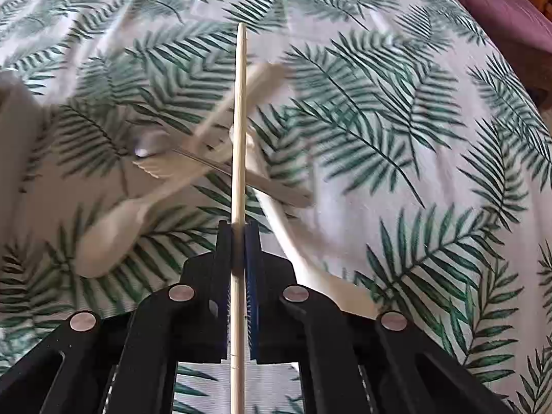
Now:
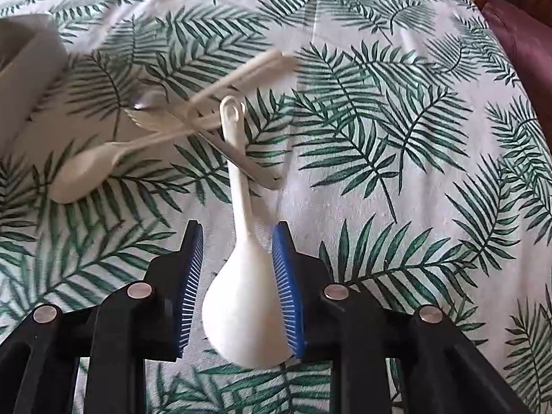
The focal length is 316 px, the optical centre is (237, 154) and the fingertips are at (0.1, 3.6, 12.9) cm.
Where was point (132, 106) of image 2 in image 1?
[133, 153]
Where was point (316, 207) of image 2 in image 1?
[351, 214]
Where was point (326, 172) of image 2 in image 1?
[350, 176]
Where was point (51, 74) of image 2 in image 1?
[32, 134]
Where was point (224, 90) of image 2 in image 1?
[226, 115]
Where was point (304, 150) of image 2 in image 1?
[323, 159]
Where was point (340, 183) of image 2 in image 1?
[366, 184]
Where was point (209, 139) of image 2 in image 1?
[228, 171]
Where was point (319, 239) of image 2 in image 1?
[363, 244]
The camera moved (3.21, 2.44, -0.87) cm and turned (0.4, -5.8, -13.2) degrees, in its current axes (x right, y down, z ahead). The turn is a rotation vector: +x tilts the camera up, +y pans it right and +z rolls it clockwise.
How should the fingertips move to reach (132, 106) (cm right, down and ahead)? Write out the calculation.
Same point in image 1: (133, 153)
Lens distortion: small
With the camera's turn undone = (133, 153) rotated by (-0.4, 5.8, 13.2) degrees = (170, 136)
Shift in x = 170 - 132 = 38 px
Pixels from centre = 170 - 237 = -67 px
Depth = (focal length × move right - pixels from centre × move ahead) / shift = (316 × 3.21 - (-67) × (-0.87)) / 38 = (1014.36 - 58.29) / 38 = 956.07 / 38 = 25.2 cm
Right of the camera ≈ -8.8 cm
Down from the camera ≈ -4.1 cm
From the fingertips = (right, down, depth) - fingertips = (-8.8, -4.1, 25.2) - (0.1, 3.6, 12.9) = (-8.9, -7.7, 12.3) cm
Between the fingers? no
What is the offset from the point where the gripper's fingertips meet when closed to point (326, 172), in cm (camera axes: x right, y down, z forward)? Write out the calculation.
Same point in image 1: (350, 176)
Lens distortion: small
With the camera's turn undone = (350, 176) rotated by (-0.4, 5.8, 13.2) degrees = (379, 209)
Shift in x = 379 - 326 = 53 px
Pixels from centre = 379 - 237 = 142 px
Depth = (focal length × move right - pixels from centre × move ahead) / shift = (316 × 3.21 - 142 × (-0.87)) / 53 = (1014.36 - (-123.54)) / 53 = 1137.9 / 53 = 21.5 cm
Right of the camera ≈ 6.3 cm
Down from the camera ≈ 1.2 cm
From the fingertips = (right, down, depth) - fingertips = (6.3, 1.2, 21.5) - (0.1, 3.6, 12.9) = (6.2, -2.4, 8.6) cm
Between the fingers? no
